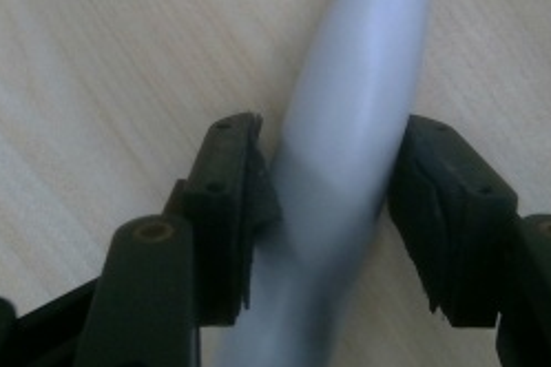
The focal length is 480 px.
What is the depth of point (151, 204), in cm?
11.8
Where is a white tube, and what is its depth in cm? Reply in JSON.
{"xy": [357, 85], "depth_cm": 8.5}
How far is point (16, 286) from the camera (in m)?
0.120
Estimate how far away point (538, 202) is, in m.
0.116
